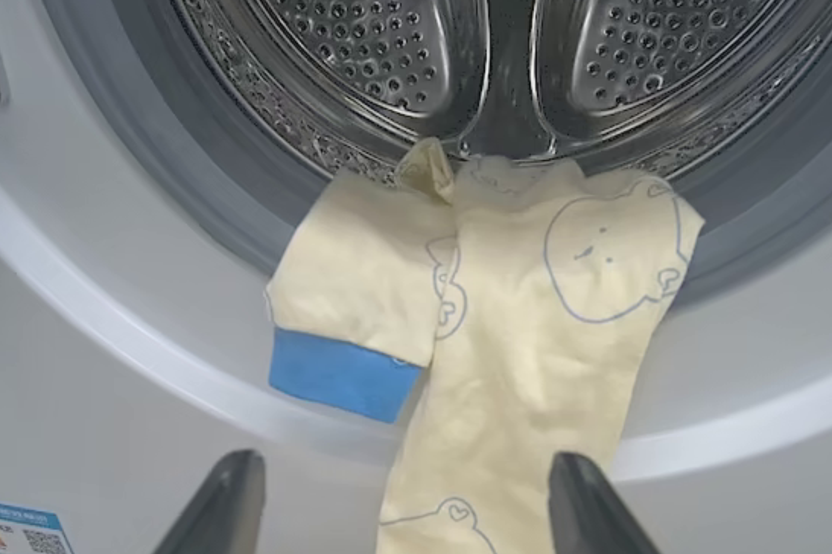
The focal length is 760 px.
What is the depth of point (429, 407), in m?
0.33
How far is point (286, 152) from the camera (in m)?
0.35
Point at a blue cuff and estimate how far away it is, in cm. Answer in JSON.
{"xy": [327, 372], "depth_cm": 32.0}
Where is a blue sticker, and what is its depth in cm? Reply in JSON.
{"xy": [23, 536], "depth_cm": 43.1}
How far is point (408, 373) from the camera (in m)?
0.32
